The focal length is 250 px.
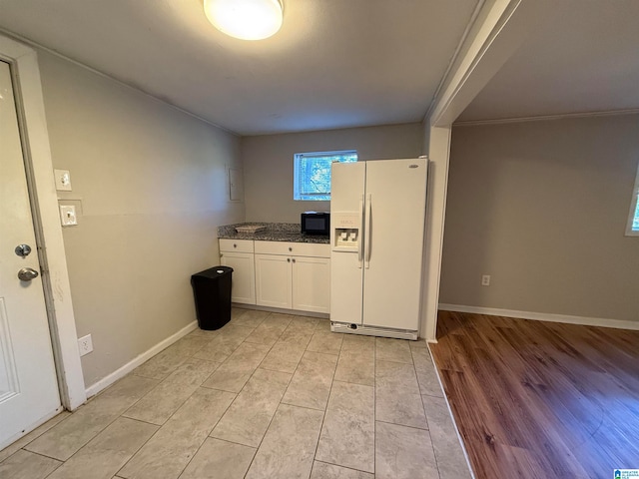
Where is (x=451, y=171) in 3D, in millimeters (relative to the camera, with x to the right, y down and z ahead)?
(1539, -795, 2936)

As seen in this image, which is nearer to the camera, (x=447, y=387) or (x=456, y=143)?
(x=447, y=387)

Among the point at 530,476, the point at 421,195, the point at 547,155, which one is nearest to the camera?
the point at 530,476

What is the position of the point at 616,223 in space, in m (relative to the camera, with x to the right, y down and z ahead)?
(3.07, -0.17, 2.61)

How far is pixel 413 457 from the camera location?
1.32 metres

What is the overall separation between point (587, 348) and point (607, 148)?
6.56ft

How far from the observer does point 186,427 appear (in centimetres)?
149

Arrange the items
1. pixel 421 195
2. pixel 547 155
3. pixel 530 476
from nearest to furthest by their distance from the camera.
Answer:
pixel 530 476, pixel 421 195, pixel 547 155

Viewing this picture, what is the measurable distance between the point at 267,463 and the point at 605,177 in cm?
389

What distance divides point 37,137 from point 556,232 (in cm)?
441

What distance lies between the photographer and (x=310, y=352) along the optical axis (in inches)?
88.4

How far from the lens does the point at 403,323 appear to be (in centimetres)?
242

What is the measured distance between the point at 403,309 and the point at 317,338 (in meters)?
0.89

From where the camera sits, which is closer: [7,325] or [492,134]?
[7,325]

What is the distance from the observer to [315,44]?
56.9 inches

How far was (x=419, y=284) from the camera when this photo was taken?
2.35m

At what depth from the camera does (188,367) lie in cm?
203

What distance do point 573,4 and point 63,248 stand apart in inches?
118

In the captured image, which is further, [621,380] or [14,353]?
[621,380]

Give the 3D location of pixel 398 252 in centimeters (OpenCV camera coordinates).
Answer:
(74, 13, 235)

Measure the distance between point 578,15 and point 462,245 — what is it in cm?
218

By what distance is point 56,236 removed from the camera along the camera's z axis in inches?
59.9

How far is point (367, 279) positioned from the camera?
2445 mm
